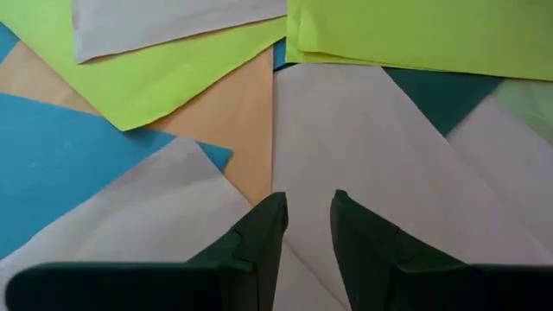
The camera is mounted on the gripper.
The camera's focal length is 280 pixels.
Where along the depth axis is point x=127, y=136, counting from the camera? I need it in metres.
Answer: 0.200 metres
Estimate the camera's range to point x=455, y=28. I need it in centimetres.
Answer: 26.6 centimetres
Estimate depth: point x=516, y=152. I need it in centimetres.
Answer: 20.4 centimetres
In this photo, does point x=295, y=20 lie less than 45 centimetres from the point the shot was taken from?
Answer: yep
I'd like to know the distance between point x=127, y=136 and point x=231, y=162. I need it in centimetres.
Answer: 8.0 centimetres
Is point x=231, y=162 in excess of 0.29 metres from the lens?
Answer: nope
